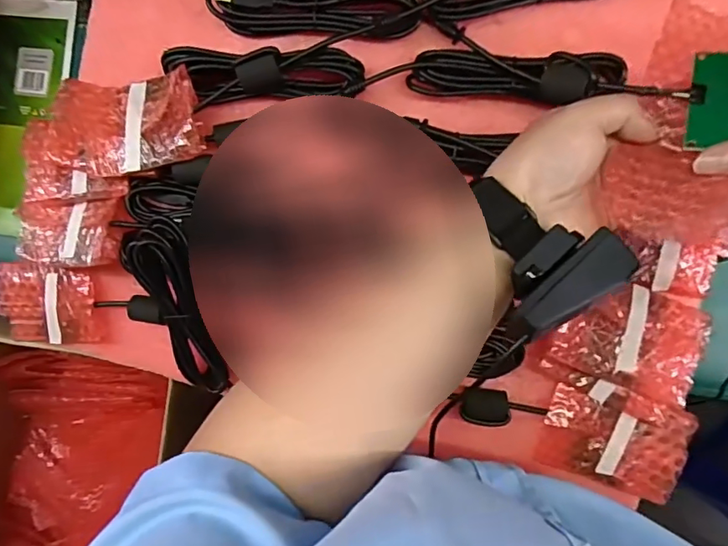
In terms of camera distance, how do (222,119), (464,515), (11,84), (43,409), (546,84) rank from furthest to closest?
(43,409) → (11,84) → (222,119) → (546,84) → (464,515)

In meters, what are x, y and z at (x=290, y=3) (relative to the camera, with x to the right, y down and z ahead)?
(-0.054, -0.197, 0.380)

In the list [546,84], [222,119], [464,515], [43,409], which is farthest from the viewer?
[43,409]

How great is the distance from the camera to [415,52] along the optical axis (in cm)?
39.5

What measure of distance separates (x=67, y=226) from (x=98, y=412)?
1.279 feet

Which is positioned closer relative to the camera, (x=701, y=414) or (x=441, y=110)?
(x=441, y=110)

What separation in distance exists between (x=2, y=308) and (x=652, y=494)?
0.537 meters

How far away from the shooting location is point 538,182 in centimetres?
29.8

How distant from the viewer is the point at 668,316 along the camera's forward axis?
38.6cm

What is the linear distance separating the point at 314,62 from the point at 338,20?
1.33 inches

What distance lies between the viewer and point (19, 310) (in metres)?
0.430

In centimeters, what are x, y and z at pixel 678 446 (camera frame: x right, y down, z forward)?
(22.3, 12.4, 39.1)

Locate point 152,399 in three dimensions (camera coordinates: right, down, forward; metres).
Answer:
(-0.275, 0.164, 0.665)

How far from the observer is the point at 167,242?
36.5 centimetres

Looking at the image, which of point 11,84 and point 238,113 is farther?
point 11,84

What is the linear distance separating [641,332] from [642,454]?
0.091m

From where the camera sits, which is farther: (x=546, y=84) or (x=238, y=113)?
(x=238, y=113)

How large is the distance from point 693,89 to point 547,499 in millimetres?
251

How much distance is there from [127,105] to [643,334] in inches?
15.98

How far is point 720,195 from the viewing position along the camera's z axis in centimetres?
29.9

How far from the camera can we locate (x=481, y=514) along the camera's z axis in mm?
218

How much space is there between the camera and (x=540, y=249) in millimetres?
285

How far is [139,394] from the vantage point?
654 millimetres
